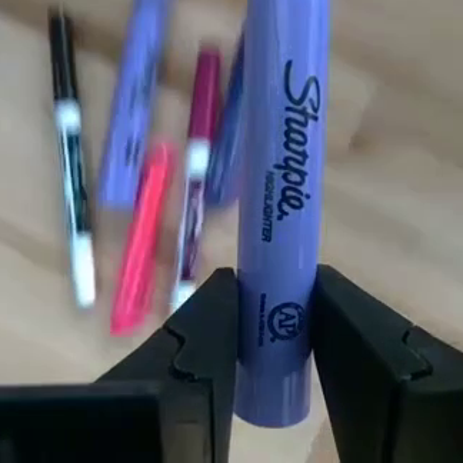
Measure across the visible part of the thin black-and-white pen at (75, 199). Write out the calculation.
Physical span ≈ 14.2 cm
Edges: (58, 7), (85, 307)
Span in the image = √((85 − 58)² + (307 − 7)²) = 301 px
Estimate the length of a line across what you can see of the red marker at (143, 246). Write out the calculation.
Physical span ≈ 8.6 cm
Edges: (127, 333), (162, 143)
Span in the image = √((162 − 127)² + (333 − 143)²) = 193 px
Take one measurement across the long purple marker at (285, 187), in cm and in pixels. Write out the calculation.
Physical span ≈ 1.5 cm
Edges: (242, 186), (320, 188)
Span in the image = √((320 − 242)² + (188 − 186)²) = 78 px
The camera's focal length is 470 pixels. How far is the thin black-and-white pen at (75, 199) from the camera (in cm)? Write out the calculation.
Depth = focal length × physical span / span in the image = 470 × 14.2 / 301 = 22.2 cm
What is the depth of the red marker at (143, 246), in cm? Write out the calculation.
Depth = focal length × physical span / span in the image = 470 × 8.6 / 193 = 20.9 cm
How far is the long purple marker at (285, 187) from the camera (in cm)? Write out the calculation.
Depth = focal length × physical span / span in the image = 470 × 1.5 / 78 = 9.0 cm
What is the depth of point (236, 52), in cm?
21.5
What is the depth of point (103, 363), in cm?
21.1
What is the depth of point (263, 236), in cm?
9.0
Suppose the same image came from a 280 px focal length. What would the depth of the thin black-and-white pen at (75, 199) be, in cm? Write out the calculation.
Depth = focal length × physical span / span in the image = 280 × 14.2 / 301 = 13.2 cm
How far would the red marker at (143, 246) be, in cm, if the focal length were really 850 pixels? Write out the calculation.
Depth = focal length × physical span / span in the image = 850 × 8.6 / 193 = 37.9 cm
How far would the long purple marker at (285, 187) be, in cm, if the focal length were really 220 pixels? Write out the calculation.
Depth = focal length × physical span / span in the image = 220 × 1.5 / 78 = 4.2 cm
